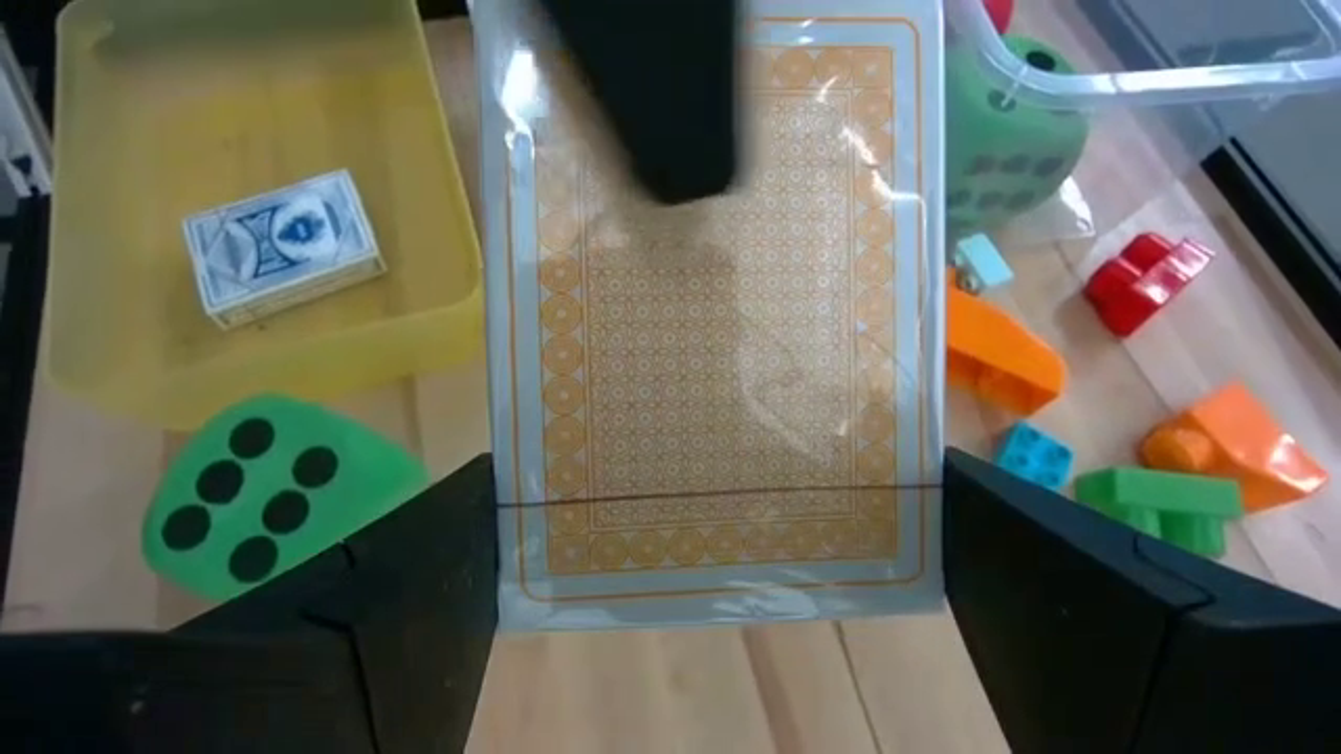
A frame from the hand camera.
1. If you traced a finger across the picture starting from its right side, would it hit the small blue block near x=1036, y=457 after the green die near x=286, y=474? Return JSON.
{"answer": "no"}
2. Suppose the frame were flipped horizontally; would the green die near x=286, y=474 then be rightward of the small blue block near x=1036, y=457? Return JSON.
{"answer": "yes"}
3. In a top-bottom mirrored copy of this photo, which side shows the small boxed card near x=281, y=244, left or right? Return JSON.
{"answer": "left"}
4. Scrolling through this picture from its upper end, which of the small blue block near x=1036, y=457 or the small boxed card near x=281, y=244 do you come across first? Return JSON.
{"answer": "the small boxed card"}
